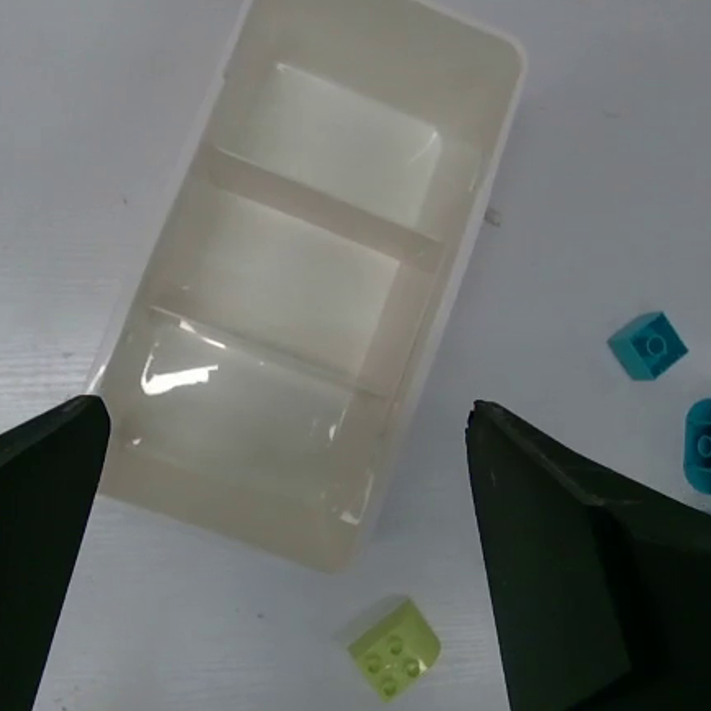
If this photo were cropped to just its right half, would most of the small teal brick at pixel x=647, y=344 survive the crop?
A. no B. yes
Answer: B
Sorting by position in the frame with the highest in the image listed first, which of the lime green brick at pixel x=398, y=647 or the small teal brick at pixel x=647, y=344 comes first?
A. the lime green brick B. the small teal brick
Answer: B
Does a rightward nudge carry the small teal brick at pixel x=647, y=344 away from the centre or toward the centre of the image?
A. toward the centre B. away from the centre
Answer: B
